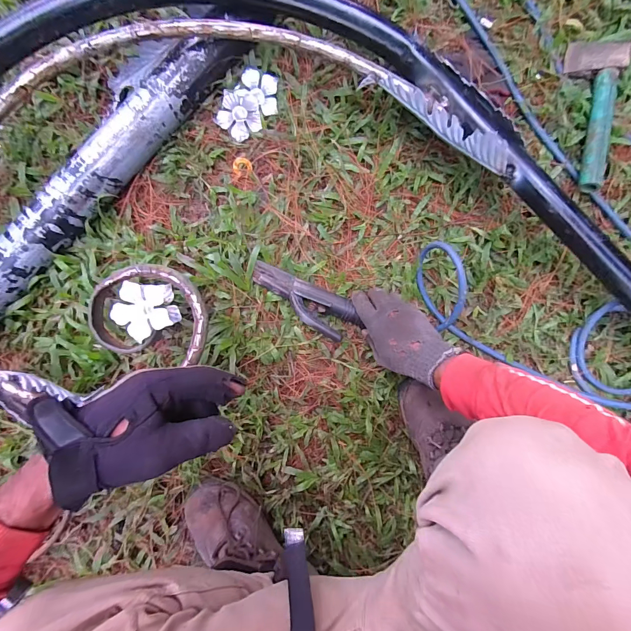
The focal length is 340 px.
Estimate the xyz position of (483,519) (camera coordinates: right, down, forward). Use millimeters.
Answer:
(95, 116, 196)

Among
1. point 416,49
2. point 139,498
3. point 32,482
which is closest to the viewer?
point 32,482

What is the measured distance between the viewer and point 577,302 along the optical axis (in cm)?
61.1

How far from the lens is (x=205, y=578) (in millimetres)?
349

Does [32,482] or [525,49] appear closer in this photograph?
[32,482]

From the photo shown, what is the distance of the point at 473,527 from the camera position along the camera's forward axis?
199mm

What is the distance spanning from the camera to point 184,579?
1.064ft

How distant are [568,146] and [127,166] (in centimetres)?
75.7

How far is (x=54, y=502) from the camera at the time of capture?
0.271 meters

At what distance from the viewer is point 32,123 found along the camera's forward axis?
0.582 meters

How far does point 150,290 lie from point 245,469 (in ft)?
1.078

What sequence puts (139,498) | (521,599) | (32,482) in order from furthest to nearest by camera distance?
(139,498), (32,482), (521,599)

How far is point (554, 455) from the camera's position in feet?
0.667

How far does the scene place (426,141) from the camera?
60.1cm

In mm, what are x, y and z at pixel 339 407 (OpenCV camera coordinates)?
(43, 160, 599)

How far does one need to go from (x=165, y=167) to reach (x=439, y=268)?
499mm

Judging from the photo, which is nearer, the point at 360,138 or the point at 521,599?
the point at 521,599

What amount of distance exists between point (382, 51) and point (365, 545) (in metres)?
0.796

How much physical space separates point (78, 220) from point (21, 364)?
258 mm

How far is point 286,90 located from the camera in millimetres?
584

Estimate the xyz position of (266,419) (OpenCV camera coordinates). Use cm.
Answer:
(-8.4, 17.6, 58.6)

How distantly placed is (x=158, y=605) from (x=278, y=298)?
0.412 meters
